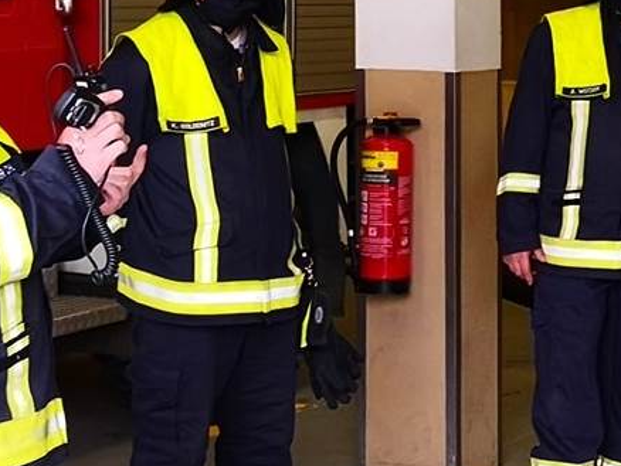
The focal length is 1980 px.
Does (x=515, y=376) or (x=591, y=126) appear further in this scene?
(x=515, y=376)

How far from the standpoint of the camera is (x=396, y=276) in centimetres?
635

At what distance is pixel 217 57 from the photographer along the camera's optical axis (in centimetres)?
501

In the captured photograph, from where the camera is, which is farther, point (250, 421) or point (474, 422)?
point (474, 422)

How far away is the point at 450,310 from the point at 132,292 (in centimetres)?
167

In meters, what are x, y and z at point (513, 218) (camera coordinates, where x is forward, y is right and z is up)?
(5.64, 0.58, 0.04)

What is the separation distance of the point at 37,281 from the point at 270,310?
5.39 feet

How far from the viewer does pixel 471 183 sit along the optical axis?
255 inches

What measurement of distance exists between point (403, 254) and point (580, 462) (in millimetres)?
1013

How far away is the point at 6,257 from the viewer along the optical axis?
321 cm

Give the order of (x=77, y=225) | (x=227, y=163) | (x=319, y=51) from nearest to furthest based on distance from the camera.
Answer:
(x=77, y=225), (x=227, y=163), (x=319, y=51)

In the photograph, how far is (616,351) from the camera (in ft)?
18.8

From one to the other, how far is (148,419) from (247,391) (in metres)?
0.28

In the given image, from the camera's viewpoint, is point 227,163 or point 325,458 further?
point 325,458

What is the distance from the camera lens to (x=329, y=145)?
8076 mm

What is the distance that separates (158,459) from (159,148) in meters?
0.78

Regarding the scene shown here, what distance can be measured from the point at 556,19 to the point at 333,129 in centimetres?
245

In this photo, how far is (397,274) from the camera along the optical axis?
250 inches

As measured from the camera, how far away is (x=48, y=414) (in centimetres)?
348

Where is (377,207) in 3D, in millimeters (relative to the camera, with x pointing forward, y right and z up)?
(6270, 213, 81)

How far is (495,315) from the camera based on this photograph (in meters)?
6.67

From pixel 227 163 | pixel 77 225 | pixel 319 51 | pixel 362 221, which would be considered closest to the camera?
pixel 77 225

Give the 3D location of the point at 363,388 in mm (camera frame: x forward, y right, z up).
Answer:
(6583, 176, -517)
